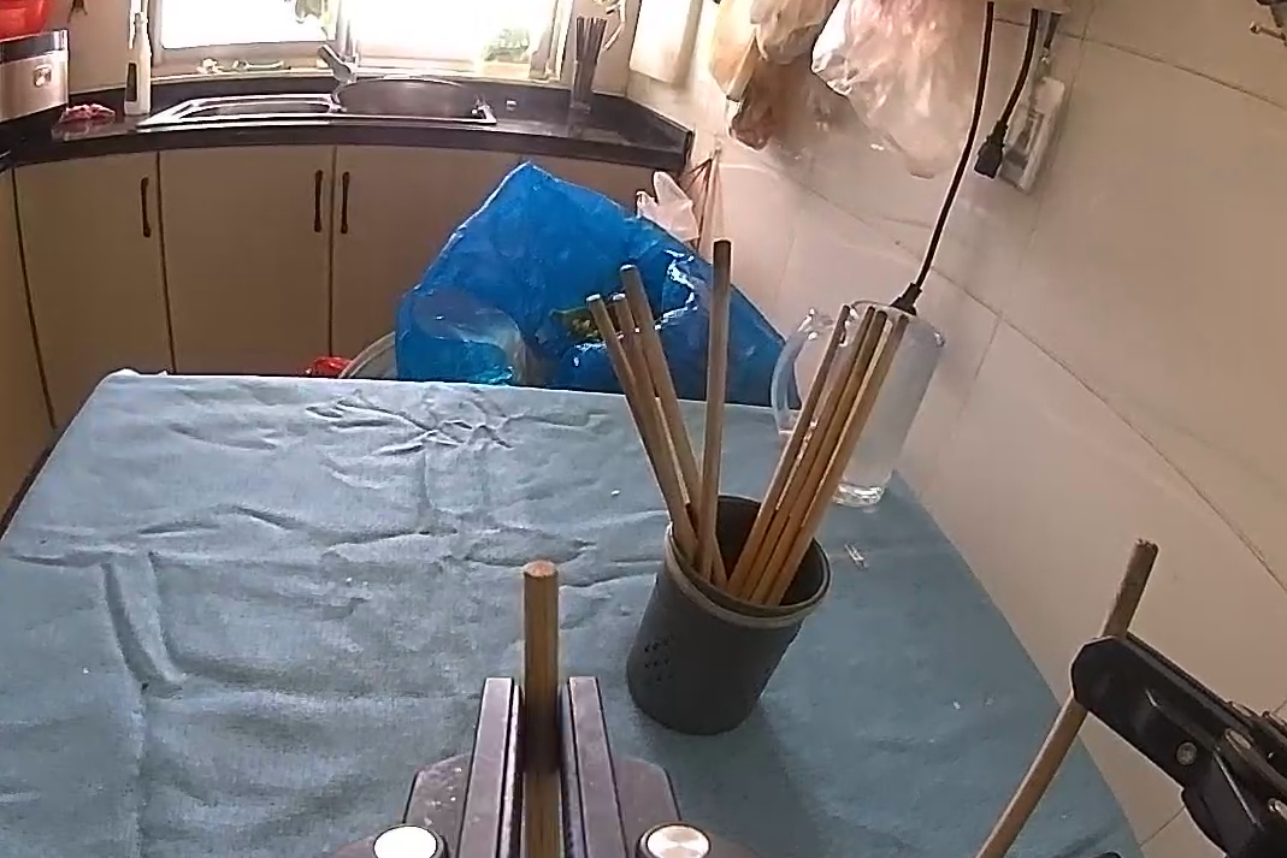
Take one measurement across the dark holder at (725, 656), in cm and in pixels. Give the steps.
Real size ≈ 7.1 cm
Edge pixels: (647, 604), (786, 651)
Apparent size = sqrt((786 - 647)^2 + (651 - 604)^2) = 147 px
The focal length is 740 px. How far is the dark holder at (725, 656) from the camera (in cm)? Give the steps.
Distance from the camera = focal length * real size / apparent size = 740 * 7.1 / 147 = 35.7 cm
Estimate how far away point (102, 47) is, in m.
1.403
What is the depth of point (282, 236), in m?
1.363
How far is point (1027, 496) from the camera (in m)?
0.579
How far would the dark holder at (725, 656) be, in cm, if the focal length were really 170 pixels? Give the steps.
Distance from the camera = focal length * real size / apparent size = 170 * 7.1 / 147 = 8.2 cm
